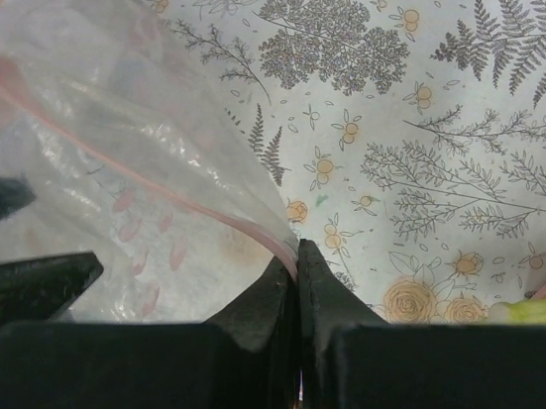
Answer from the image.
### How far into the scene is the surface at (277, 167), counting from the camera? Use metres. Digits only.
0.358

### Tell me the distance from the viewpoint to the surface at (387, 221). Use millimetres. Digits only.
332

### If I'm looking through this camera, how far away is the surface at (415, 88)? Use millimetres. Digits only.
319

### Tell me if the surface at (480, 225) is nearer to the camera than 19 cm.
No

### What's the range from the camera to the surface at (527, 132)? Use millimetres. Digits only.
296

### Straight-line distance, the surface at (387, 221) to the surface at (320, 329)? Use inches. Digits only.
10.7

